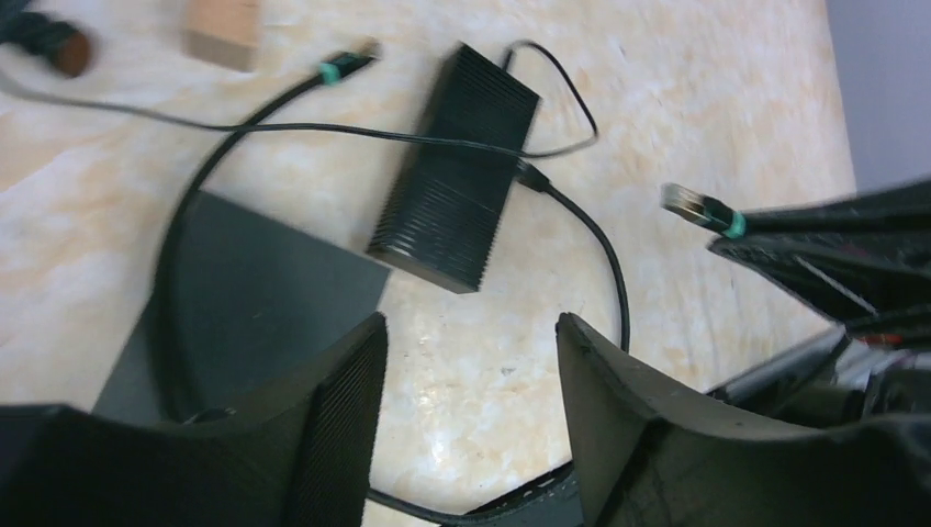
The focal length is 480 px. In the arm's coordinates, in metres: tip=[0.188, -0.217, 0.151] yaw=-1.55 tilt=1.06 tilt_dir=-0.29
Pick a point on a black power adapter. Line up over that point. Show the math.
Black power adapter: pixel (444, 208)
Where the gripper would land: (352, 321)
Gap right in the image ≈ 0.042 m
Gap up in the image ≈ 0.065 m
Image right, in the arm's axes = (cos(yaw), sin(yaw)) = (cos(-1.55), sin(-1.55)) = (0.021, -1.000)
Image up, in the arm's axes = (-sin(yaw), cos(yaw)) = (1.000, 0.021)
Move = gap right × image right + gap up × image up = 0.042 × (0.021, -1.000) + 0.065 × (1.000, 0.021) = (0.066, -0.041) m
Target = tip + move = (0.188, -0.217) + (0.066, -0.041) = (0.254, -0.258) m
Length of the move = √(0.066² + (-0.041)²) = 0.078 m
Lined up before the move (within 0.02 m)? 0.078 ≥ 0.02, so no
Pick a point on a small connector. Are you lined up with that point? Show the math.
Small connector: pixel (696, 208)
Where the gripper would land: (352, 321)
Gap right in the image ≈ 0.124 m
Gap up in the image ≈ 0.054 m
Image right, in the arm's axes = (cos(yaw), sin(yaw)) = (cos(-1.55), sin(-1.55)) = (0.021, -1.000)
Image up, in the arm's axes = (-sin(yaw), cos(yaw)) = (1.000, 0.021)
Move = gap right × image right + gap up × image up = 0.124 × (0.021, -1.000) + 0.054 × (1.000, 0.021) = (0.057, -0.123) m
Target = tip + move = (0.188, -0.217) + (0.057, -0.123) = (0.245, -0.340) m
Length of the move = √(0.057² + (-0.123)²) = 0.136 m
Lined up (within 0.02 m)? 0.136 ≥ 0.02, so no
